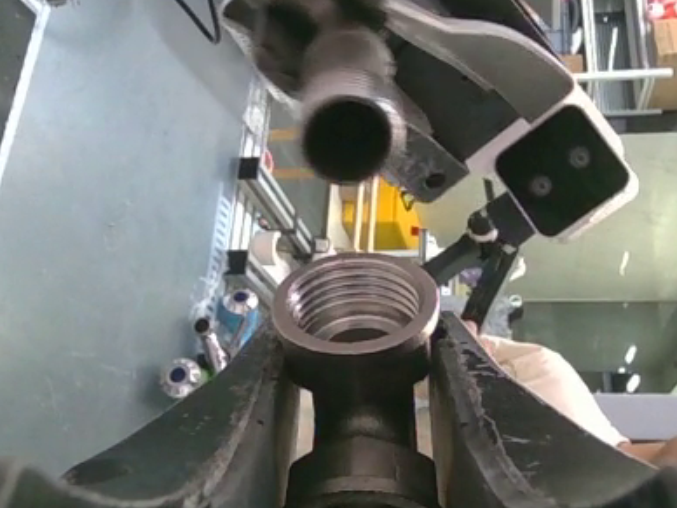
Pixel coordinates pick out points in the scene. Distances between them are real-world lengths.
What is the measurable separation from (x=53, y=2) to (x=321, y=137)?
0.482 metres

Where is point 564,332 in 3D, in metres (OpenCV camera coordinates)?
(1.507, 0.521, 4.935)

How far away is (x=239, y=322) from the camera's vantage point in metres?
0.834

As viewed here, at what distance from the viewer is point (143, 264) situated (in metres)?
0.677

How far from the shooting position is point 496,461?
2.99 inches

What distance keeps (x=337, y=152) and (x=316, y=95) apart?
1.2 centimetres

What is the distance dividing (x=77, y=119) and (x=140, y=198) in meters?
0.111

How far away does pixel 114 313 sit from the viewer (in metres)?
0.627

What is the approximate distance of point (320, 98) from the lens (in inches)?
5.55

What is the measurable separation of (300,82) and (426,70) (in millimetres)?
101

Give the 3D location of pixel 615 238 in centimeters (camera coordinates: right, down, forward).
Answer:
(177.9, -10.2, 473.1)

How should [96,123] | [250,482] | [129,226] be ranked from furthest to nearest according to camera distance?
1. [129,226]
2. [96,123]
3. [250,482]

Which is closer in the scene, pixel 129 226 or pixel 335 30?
pixel 335 30

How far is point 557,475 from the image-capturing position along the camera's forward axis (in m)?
0.070

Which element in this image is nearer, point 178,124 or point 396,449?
point 396,449

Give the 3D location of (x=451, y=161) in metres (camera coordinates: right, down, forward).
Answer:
(0.040, -0.033, 0.264)

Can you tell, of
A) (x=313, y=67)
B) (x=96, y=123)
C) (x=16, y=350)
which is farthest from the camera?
(x=96, y=123)

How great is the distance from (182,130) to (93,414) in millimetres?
303

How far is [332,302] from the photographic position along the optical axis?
0.132 meters

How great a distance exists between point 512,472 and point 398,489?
0.039 m

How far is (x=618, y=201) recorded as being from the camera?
28.5cm

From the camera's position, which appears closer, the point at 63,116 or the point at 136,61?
the point at 63,116

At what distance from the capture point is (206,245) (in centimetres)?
81.2
